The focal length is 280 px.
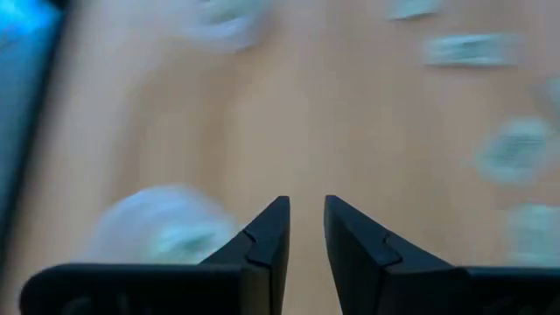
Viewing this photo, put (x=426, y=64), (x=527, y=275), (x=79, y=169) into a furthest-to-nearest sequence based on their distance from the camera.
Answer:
(x=79, y=169) > (x=426, y=64) > (x=527, y=275)

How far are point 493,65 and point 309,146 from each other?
183mm

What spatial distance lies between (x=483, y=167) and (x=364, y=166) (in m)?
0.094

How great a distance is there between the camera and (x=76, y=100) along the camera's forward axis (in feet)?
1.159

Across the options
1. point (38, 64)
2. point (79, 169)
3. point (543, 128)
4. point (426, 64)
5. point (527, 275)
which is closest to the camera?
point (527, 275)

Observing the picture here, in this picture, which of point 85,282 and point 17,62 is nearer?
point 85,282

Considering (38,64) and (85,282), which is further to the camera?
(38,64)

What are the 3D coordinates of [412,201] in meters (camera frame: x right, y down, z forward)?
(0.107, 0.034, 0.232)

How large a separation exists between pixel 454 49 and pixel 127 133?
35.3 cm

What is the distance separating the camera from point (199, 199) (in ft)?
0.899

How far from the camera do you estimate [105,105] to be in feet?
1.116

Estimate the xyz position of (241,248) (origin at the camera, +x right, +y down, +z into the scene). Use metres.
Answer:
(-0.009, 0.020, 0.065)

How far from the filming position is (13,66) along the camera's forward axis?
383 millimetres

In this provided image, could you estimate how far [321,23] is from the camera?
309 millimetres

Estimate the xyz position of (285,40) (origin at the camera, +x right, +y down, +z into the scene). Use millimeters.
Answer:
(3, -132, 312)

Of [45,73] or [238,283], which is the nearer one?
[238,283]

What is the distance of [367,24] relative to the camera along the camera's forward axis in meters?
0.297

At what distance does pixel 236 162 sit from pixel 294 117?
72 millimetres

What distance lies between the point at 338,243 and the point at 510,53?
0.280 meters

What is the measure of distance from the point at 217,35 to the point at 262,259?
1.082 ft

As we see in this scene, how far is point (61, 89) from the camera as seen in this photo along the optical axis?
0.365 meters

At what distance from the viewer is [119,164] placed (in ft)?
1.014

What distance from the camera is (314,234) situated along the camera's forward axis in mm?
240
